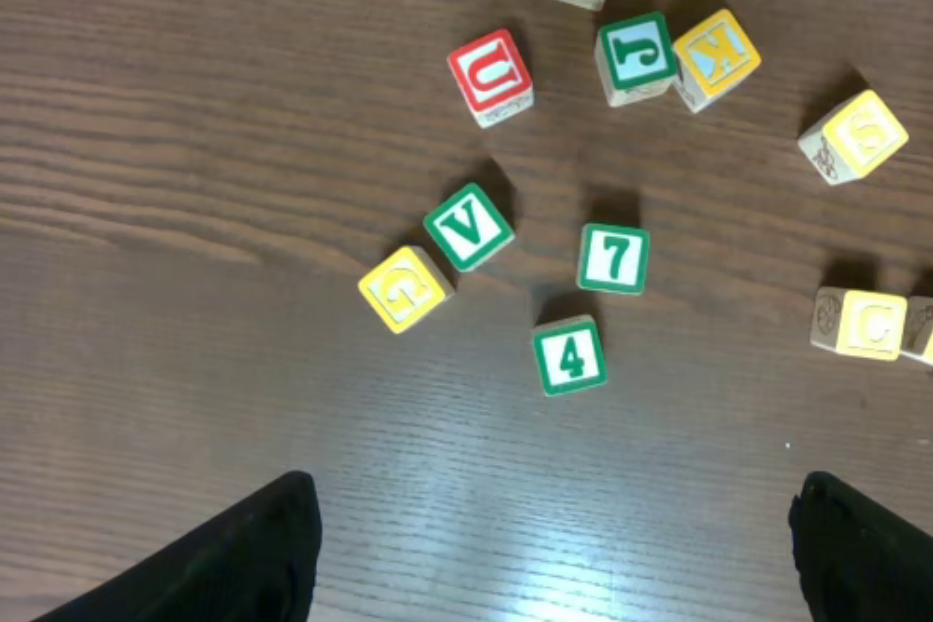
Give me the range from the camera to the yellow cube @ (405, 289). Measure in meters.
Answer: 0.277 meters, roughly.
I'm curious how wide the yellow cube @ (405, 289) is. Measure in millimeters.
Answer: Around 33 millimeters, I'd say.
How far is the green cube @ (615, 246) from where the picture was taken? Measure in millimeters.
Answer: Maybe 275 millimeters.
